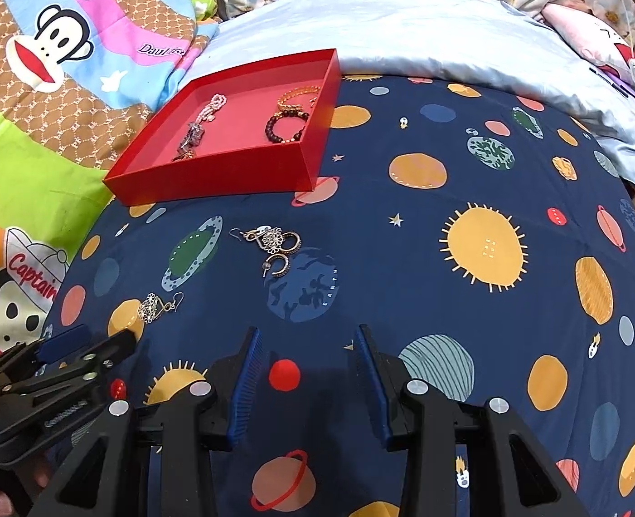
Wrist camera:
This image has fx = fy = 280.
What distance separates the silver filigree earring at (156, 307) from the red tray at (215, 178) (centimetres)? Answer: 11.8 centimetres
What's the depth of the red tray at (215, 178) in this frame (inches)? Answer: 8.7 inches
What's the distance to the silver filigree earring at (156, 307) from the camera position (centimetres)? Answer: 19.5 centimetres
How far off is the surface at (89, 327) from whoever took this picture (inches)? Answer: 7.8 inches
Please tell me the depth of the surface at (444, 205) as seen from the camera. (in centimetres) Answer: 19.5 centimetres
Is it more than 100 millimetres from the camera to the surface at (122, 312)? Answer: yep
